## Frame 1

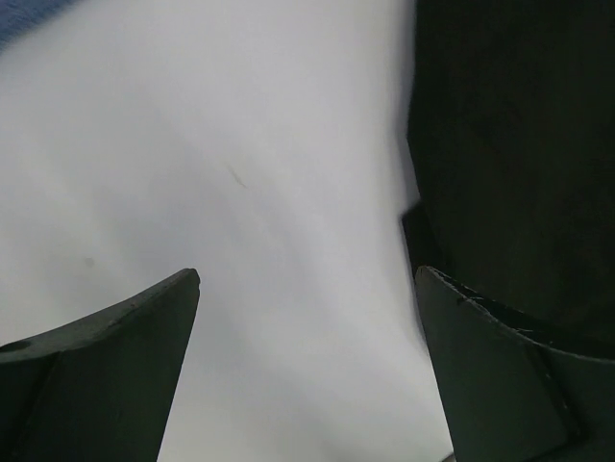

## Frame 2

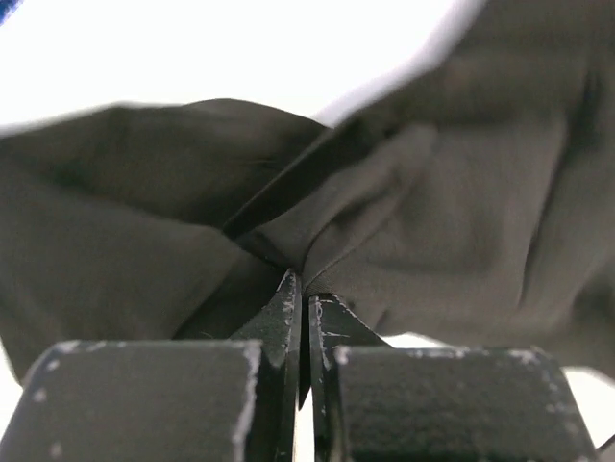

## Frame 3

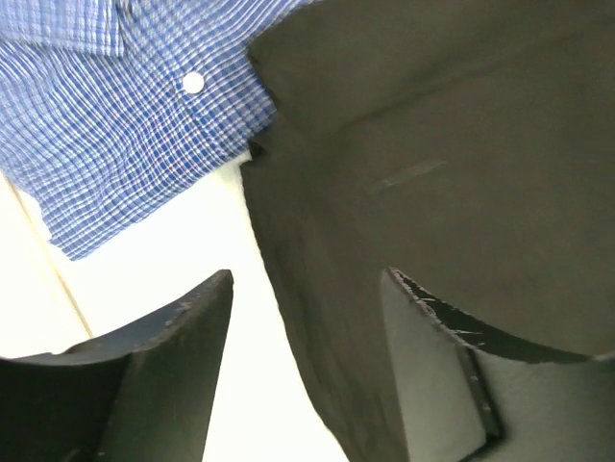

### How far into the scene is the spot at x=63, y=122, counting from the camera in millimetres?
roughly 254 mm

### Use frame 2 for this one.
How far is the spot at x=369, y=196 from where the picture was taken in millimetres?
roughly 160 mm

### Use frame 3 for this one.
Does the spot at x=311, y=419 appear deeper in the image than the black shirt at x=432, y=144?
yes

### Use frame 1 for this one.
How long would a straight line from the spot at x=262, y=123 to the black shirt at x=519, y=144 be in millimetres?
roughly 229 mm

